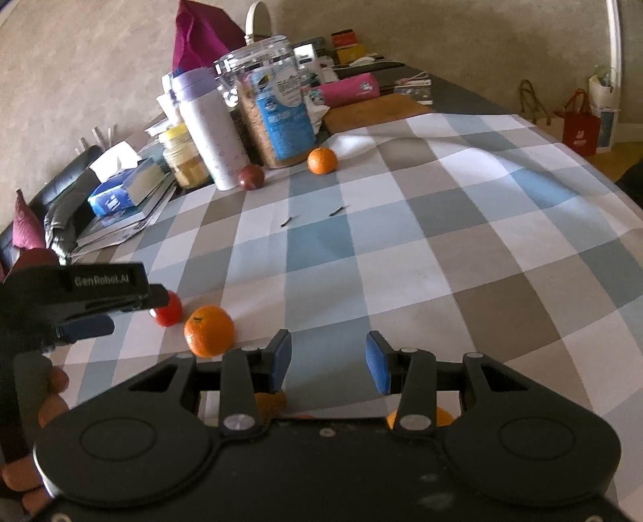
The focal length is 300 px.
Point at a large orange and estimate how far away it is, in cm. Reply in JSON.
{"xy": [208, 330], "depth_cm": 20.9}
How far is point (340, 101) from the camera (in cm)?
55.4
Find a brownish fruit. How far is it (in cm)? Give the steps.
Position in the image: (251, 176)
Edges: (238, 180), (264, 173)
Span in pixels = sqrt((264 - 238)^2 + (180 - 173)^2) = 27 px
Real span: about 3.7 cm
Distance from the camera = focal length * real span / span in pixels = 300 * 3.7 / 27 = 41.1 cm
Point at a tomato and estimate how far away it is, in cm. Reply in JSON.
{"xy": [168, 316], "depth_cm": 24.8}
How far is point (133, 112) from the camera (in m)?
1.276
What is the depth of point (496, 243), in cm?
23.1
